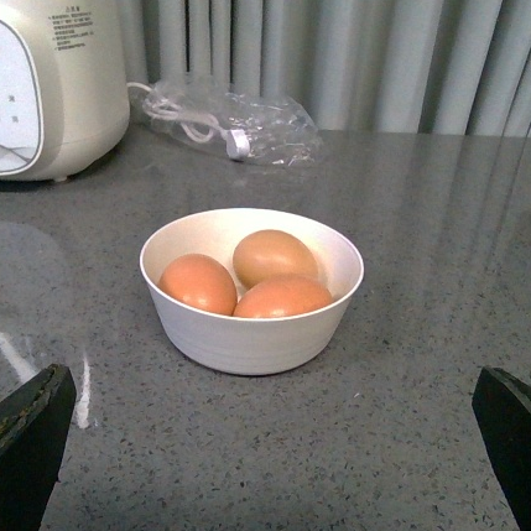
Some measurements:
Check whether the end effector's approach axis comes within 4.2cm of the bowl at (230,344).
No
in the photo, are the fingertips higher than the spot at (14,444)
Yes.
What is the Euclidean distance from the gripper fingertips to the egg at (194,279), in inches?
The egg at (194,279) lies roughly 6.3in from the fingertips.
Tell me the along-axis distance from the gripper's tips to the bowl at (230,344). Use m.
Counting only the direction the gripper points, the bowl at (230,344) is ahead of the jaw tips by 0.107m.
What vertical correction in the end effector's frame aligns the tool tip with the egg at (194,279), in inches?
The up/down move of the end effector in its own frame that lines it up with the egg at (194,279) is 2.5in down.
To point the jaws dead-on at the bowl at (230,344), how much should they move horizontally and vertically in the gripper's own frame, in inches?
To center the bowl at (230,344) on the tool axis, the gripper moves 0.2in to the left and 3.0in down.
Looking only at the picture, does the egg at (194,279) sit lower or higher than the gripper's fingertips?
The egg at (194,279) is higher in the picture.
